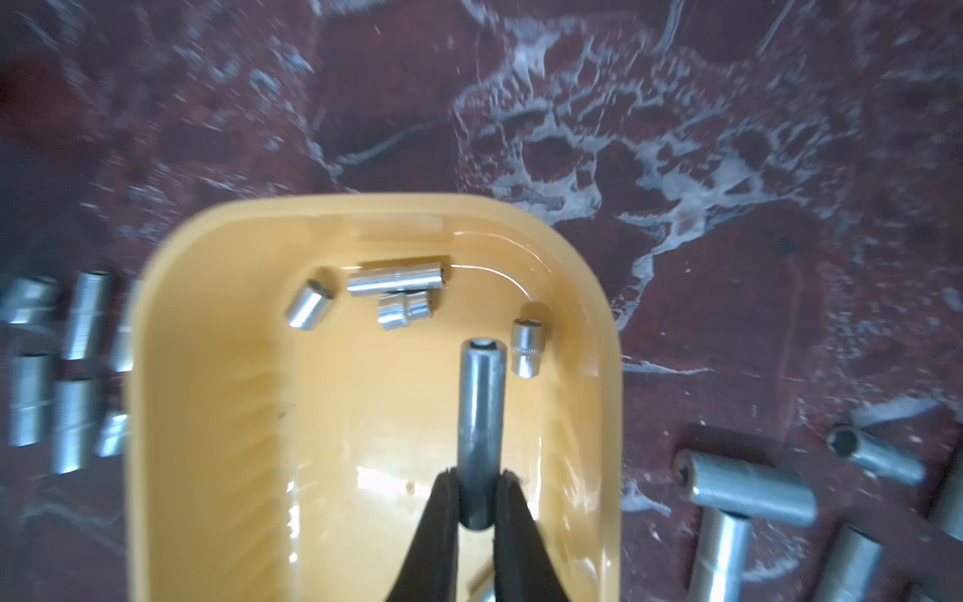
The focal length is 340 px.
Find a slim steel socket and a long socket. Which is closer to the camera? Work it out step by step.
Slim steel socket: at (734, 485), depth ≈ 14.0 cm
Long socket: at (483, 352), depth ≈ 8.4 cm
Depths: 8.4 < 14.0
Closer: long socket
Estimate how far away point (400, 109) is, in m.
0.170
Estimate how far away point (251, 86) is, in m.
0.180
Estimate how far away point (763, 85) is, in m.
0.149
